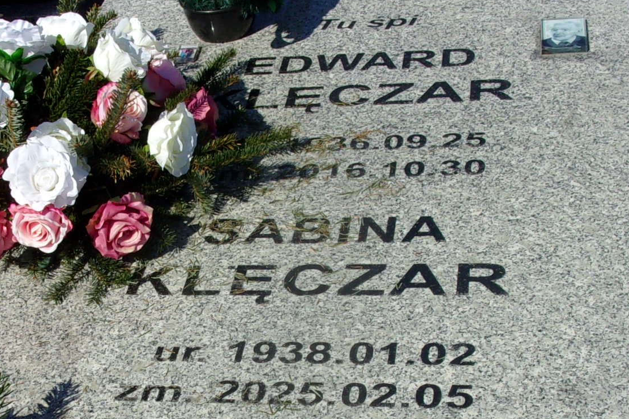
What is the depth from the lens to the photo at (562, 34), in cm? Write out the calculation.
Edge pixels: (540, 36), (589, 36)
Actual size across the line of sight ≈ 7.1 cm
Apparent size = 589 - 540 = 49 px
Focal length ≈ 1190 px
Distance from the camera = focal length * actual size / apparent size = 1190 * 7.1 / 49 = 172.4 cm
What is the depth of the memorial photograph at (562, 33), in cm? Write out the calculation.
Edge pixels: (541, 35), (588, 35)
Actual size across the line of sight ≈ 7.0 cm
Apparent size = 588 - 541 = 47 px
Distance from the camera = focal length * actual size / apparent size = 1190 * 7.0 / 47 = 177.2 cm
